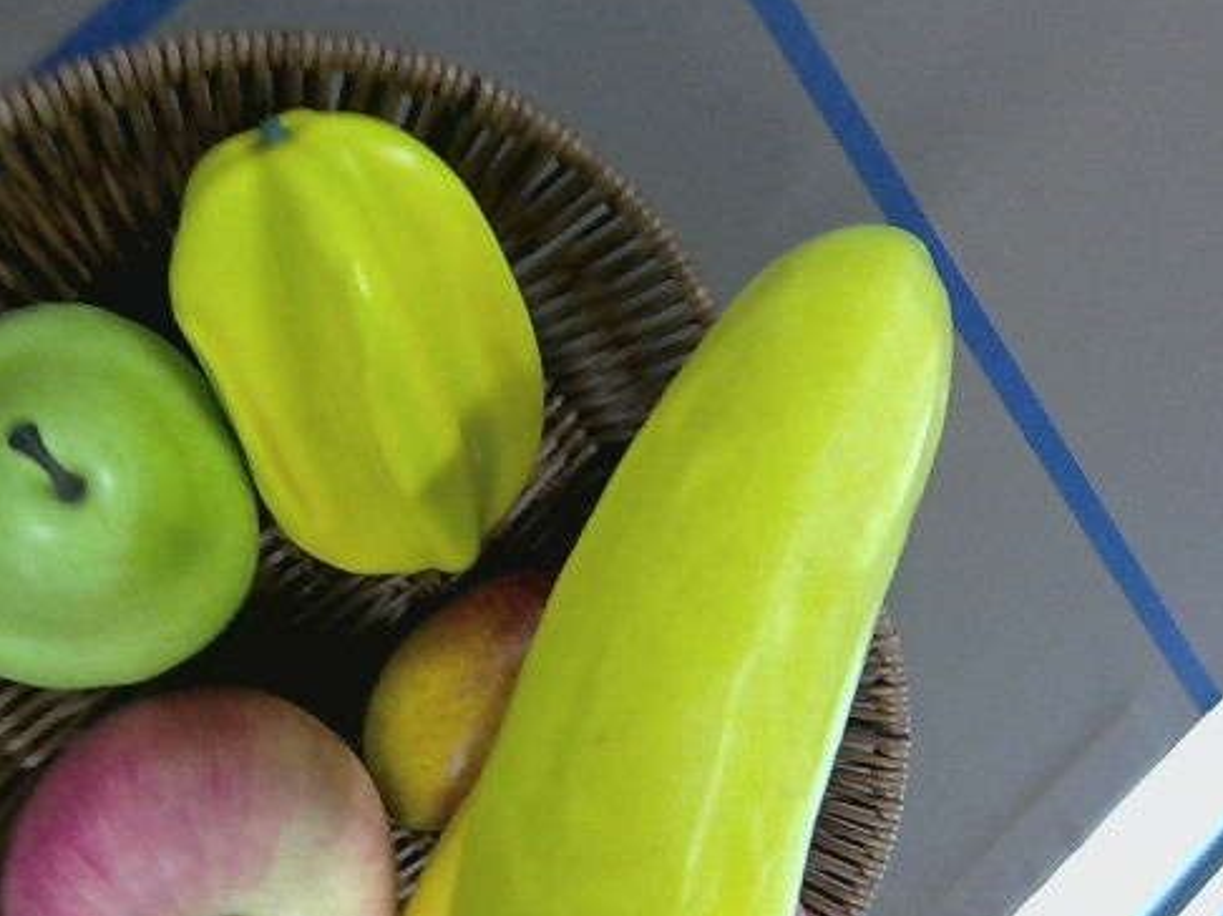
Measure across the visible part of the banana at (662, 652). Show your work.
Actual span ≈ 4.8 cm
Edge pixels: (541, 617), (852, 708)
Span in the image = √((852 − 541)² + (708 − 617)²) = 324 px
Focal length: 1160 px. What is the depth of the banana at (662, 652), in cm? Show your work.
Depth = focal length × actual span / span in the image = 1160 × 4.8 / 324 = 17.2 cm
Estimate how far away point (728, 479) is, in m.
0.171
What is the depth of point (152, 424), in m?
0.219
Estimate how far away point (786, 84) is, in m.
0.307
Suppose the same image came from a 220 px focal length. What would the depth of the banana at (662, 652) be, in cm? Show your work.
Depth = focal length × actual span / span in the image = 220 × 4.8 / 324 = 3.3 cm
